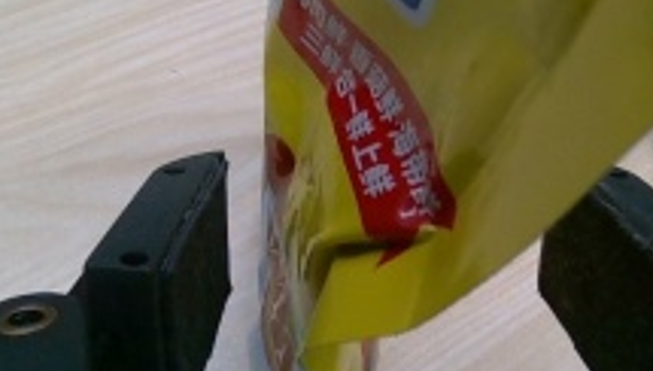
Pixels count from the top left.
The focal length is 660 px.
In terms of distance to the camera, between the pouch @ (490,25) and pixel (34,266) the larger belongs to pixel (34,266).
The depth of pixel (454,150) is 6.0 centimetres.
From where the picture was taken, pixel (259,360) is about 16.4 centimetres away.
